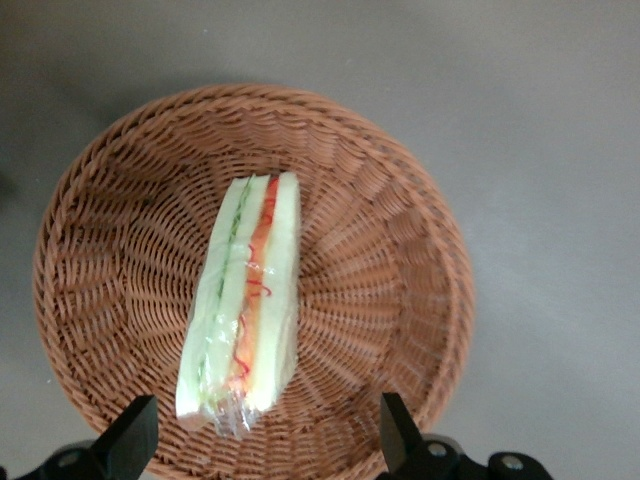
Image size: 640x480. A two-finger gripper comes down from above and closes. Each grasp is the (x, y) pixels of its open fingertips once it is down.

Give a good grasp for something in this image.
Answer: [[173, 293], [313, 295]]

